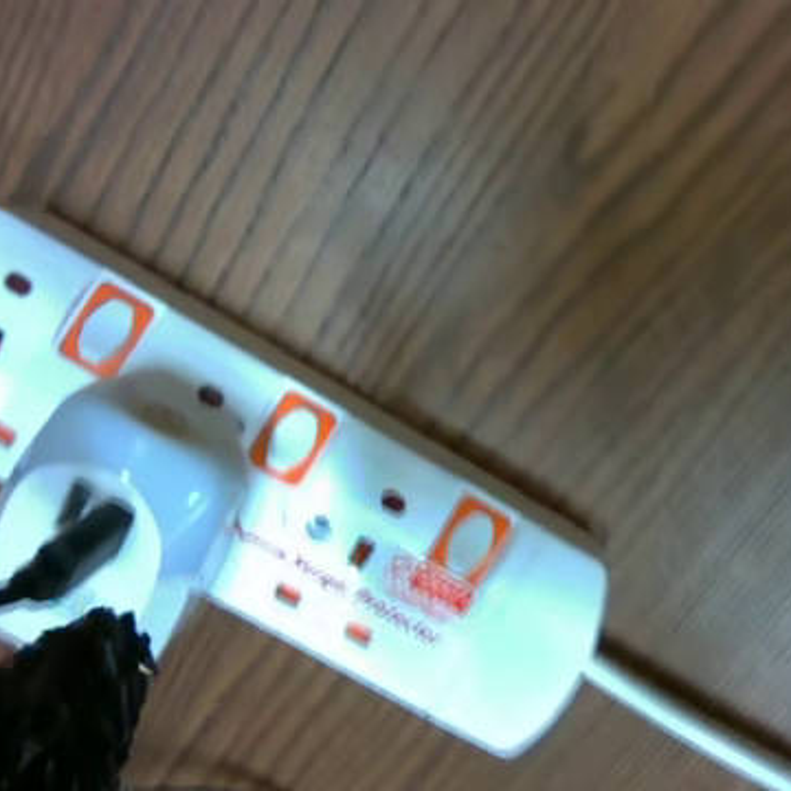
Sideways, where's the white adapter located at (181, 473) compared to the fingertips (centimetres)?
Left by 6.9 centimetres
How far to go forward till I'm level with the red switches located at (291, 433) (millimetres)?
93 millimetres
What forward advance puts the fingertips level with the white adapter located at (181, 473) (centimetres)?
6.1 centimetres
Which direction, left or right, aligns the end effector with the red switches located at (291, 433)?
Left
